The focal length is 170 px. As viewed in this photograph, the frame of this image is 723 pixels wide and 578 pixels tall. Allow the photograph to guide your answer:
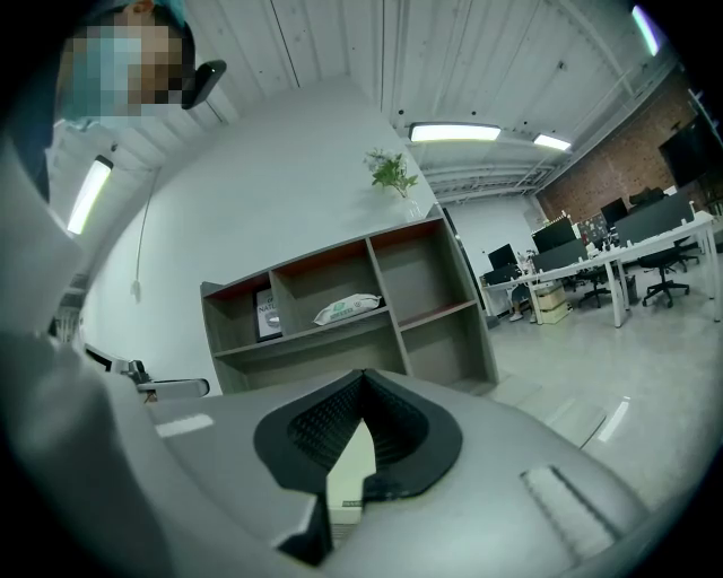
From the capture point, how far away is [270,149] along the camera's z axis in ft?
2.374

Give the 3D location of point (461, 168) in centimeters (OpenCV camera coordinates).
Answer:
(161.5, -199.2, 234.2)

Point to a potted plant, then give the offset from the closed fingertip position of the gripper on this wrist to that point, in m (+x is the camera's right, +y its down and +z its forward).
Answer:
[391,173], offset (0.090, -0.430, 0.400)

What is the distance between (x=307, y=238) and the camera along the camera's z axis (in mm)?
627

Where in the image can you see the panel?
(351,469)

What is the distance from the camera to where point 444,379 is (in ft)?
1.763

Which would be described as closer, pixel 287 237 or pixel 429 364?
pixel 429 364

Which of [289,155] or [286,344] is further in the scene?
[289,155]

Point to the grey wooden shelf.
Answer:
(339, 329)

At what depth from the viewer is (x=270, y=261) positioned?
61.9 cm

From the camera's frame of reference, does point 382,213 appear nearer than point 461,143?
Yes

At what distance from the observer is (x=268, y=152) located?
0.720 meters

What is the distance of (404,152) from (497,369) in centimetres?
96.4

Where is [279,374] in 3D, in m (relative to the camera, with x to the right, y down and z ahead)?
(-0.324, 0.332, 0.552)

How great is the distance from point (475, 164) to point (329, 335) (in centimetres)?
354.9

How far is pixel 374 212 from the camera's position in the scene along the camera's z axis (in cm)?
63.5

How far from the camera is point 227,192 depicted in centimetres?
69.0

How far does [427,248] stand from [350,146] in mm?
639

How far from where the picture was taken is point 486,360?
0.454 meters

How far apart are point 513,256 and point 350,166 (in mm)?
2935
